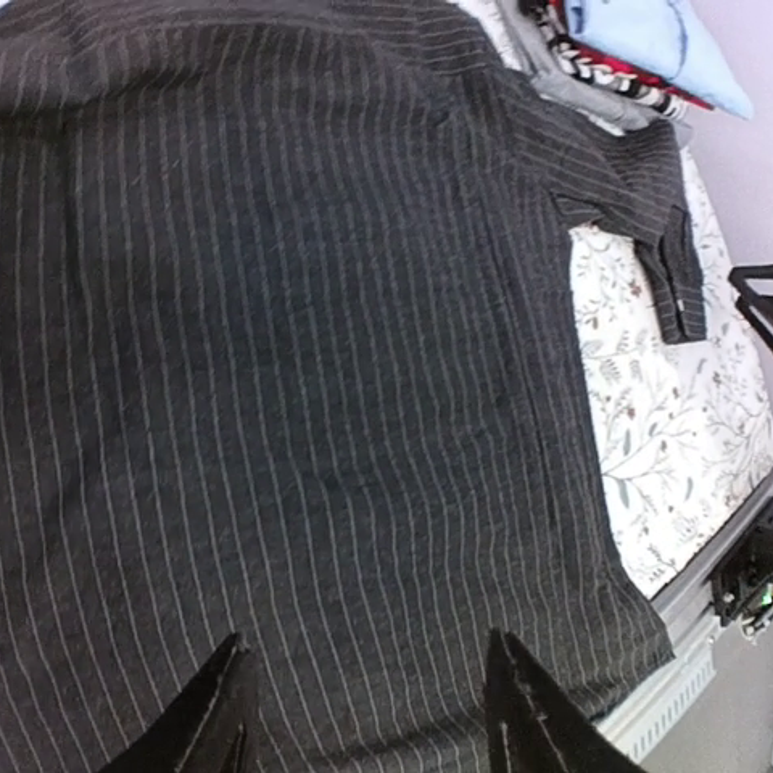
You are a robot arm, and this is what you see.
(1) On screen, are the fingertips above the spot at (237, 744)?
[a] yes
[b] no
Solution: a
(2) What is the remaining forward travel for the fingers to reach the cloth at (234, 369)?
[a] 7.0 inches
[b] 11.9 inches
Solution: a
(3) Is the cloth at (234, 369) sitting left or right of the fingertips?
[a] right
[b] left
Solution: b
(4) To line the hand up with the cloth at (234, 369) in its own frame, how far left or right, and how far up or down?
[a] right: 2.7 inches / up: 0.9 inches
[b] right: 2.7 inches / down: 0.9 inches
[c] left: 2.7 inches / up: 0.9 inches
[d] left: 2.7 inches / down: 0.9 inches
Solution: d
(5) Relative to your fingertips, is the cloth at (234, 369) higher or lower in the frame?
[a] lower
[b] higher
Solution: b
